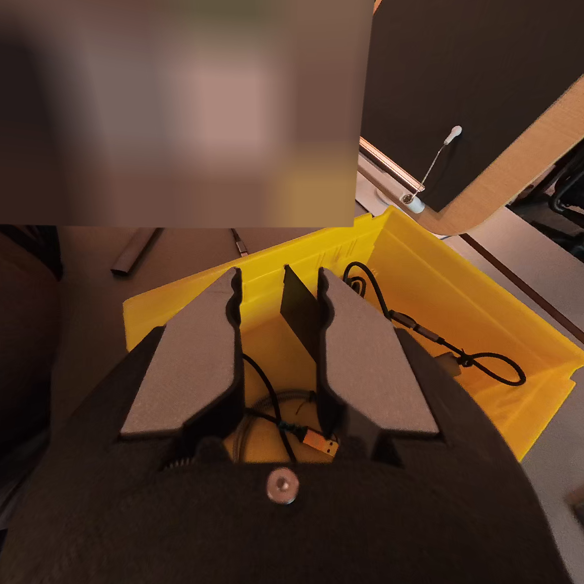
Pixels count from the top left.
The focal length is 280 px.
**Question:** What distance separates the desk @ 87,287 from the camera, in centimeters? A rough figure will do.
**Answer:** 30 cm.

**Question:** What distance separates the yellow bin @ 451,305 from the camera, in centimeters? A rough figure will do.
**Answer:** 29 cm.

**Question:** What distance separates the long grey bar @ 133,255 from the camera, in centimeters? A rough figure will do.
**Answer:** 33 cm.

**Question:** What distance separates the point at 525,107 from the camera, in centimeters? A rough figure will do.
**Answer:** 30 cm.

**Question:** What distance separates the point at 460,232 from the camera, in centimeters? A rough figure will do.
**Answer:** 33 cm.

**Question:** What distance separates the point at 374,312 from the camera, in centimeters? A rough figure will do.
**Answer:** 10 cm.

